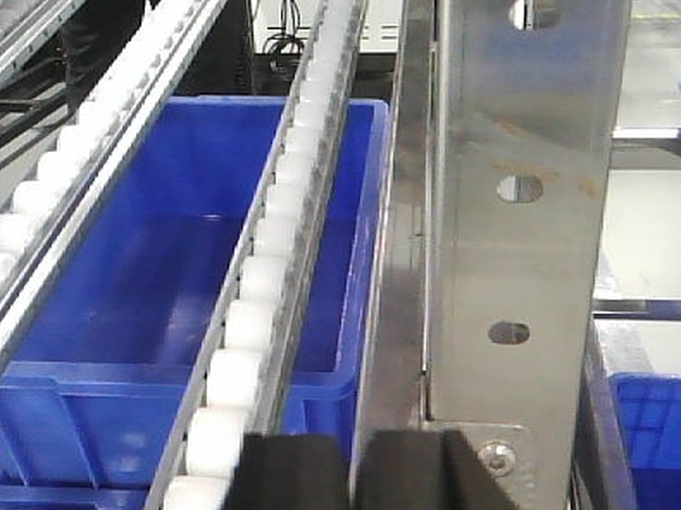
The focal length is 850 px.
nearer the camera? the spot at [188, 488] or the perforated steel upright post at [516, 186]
The perforated steel upright post at [516, 186], I think.
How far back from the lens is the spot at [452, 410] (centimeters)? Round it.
Roughly 30 cm.
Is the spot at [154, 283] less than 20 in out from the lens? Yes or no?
No
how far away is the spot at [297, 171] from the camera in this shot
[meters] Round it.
Around 0.50 m.
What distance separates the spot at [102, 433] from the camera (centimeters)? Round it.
I'd say 74 cm.
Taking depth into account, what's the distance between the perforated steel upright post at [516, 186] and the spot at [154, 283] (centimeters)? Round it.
82 cm or so.
